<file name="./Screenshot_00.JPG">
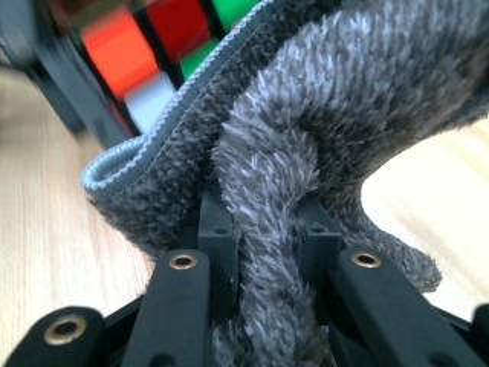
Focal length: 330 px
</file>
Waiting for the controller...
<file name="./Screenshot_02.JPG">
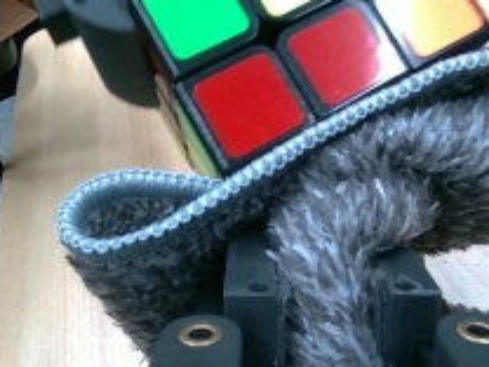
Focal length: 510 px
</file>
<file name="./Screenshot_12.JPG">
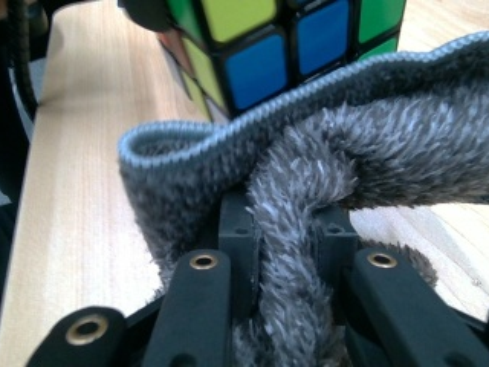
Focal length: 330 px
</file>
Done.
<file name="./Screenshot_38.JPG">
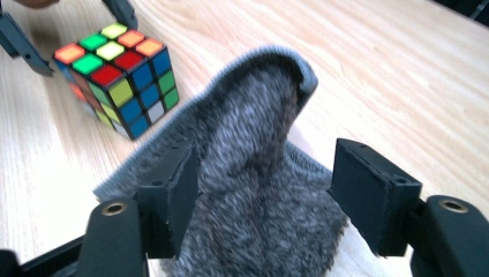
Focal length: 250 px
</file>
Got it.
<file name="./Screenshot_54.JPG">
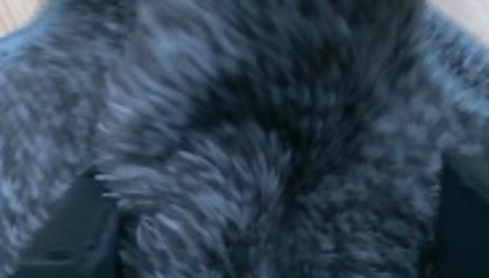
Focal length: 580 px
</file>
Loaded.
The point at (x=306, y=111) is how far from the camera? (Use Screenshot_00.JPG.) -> about 8.3 cm
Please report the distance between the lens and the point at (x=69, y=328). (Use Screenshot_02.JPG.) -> about 22.0 cm
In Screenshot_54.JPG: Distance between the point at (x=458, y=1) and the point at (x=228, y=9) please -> about 8.6 cm
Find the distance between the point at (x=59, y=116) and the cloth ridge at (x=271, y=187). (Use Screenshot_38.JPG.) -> about 18.4 cm
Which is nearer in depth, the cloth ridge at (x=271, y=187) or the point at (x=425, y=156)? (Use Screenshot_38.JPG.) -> the cloth ridge at (x=271, y=187)
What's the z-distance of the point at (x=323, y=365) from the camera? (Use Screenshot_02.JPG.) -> about 7.3 cm
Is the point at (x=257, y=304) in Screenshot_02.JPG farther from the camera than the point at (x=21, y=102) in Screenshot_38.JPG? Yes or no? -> no
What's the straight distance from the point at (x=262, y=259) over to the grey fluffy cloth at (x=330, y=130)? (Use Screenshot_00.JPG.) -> about 3.7 cm
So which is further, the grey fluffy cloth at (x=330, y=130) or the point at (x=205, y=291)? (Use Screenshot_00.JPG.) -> the grey fluffy cloth at (x=330, y=130)
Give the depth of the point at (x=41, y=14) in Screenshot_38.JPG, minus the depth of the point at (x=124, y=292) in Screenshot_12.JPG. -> 12.3 cm
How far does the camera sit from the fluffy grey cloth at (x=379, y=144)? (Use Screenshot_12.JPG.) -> about 8.6 cm
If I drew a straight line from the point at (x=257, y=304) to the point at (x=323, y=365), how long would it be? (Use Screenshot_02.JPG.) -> about 1.4 cm
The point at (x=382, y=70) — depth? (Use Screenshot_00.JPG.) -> about 8.1 cm
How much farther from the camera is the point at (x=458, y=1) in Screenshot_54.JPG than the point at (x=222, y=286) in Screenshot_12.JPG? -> 8.7 cm
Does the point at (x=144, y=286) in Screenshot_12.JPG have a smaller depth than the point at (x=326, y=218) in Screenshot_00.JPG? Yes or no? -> no
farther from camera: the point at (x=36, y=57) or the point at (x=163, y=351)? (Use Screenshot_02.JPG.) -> the point at (x=36, y=57)
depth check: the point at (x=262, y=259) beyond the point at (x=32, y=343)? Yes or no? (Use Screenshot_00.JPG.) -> yes
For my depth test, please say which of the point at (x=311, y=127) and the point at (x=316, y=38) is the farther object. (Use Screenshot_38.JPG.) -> the point at (x=316, y=38)
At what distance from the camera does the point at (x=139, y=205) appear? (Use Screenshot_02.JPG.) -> about 9.3 cm
